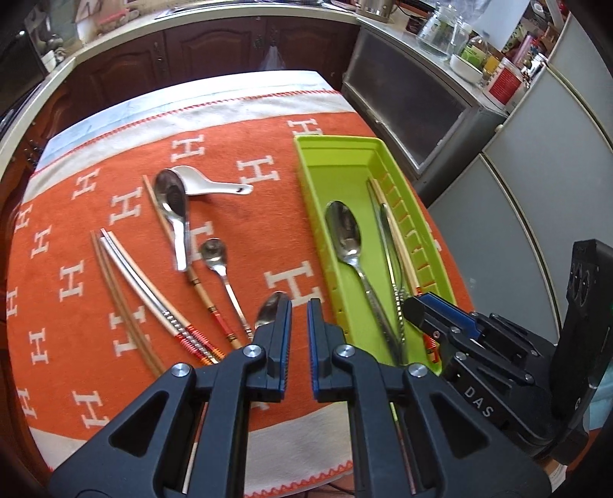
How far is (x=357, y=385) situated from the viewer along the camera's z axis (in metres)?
0.063

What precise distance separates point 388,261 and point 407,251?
32mm

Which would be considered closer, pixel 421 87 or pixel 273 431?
pixel 273 431

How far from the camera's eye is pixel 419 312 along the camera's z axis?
15.2 centimetres

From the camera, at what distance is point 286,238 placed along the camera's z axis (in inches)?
9.70

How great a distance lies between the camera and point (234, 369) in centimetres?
7.0

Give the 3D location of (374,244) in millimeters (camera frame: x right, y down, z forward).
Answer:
(83, 4, 258)

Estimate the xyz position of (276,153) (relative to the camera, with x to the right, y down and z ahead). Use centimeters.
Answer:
(-3.1, -11.6, 29.8)

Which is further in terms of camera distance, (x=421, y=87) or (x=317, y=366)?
(x=421, y=87)

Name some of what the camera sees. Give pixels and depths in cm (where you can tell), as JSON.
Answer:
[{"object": "lime-green tray", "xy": [307, 172], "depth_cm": 22.9}, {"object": "steel soup spoon", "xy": [172, 199], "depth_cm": 23.0}, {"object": "orange H-patterned cloth", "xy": [114, 184], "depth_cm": 24.0}, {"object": "small spoon", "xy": [269, 310]}, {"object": "white ceramic spoon", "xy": [206, 184], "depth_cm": 24.8}, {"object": "large steel spoon", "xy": [343, 226], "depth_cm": 23.4}]

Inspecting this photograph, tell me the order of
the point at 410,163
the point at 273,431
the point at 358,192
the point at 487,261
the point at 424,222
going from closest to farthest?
the point at 273,431 → the point at 424,222 → the point at 358,192 → the point at 487,261 → the point at 410,163

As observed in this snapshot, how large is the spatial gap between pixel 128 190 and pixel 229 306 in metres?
0.202

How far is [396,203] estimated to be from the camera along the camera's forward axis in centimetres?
26.9

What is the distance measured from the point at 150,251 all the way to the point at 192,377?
0.196 m

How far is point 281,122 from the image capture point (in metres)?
0.330

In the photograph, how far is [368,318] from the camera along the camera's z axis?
0.220 metres

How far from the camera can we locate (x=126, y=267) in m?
0.199

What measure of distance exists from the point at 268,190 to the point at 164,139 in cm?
18.8
